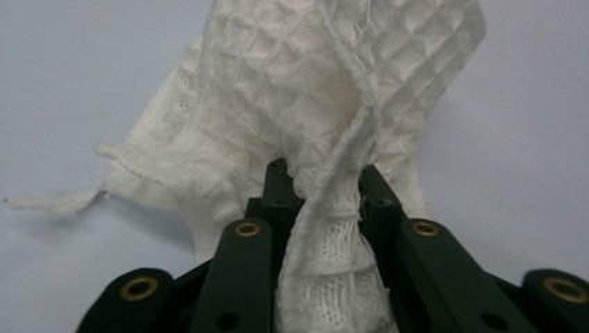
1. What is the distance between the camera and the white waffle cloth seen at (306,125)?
0.091 m
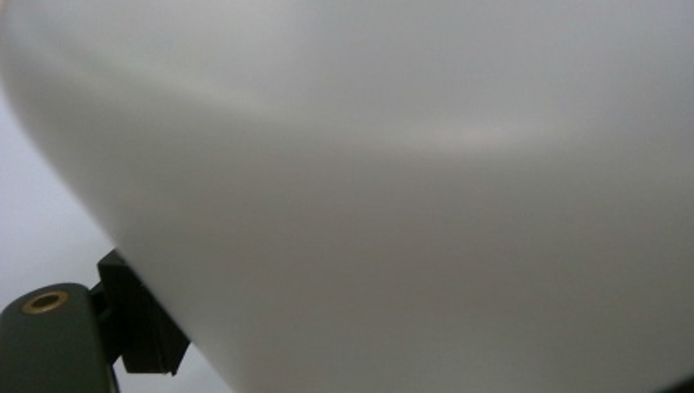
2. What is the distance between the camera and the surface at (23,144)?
0.202 m
